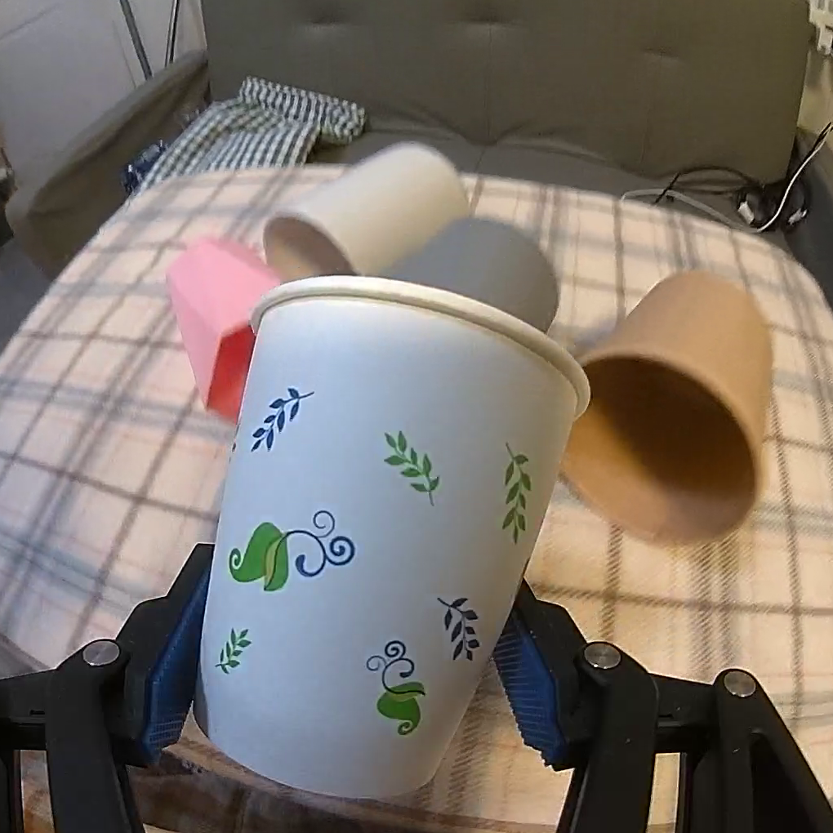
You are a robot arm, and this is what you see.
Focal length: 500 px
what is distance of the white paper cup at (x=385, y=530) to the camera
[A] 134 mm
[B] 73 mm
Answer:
B
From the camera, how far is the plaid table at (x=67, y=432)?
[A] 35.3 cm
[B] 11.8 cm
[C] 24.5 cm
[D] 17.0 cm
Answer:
C
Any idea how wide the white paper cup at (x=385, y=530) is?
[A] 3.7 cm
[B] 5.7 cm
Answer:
B
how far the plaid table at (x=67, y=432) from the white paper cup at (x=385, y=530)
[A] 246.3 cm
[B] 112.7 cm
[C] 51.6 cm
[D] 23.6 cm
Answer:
D
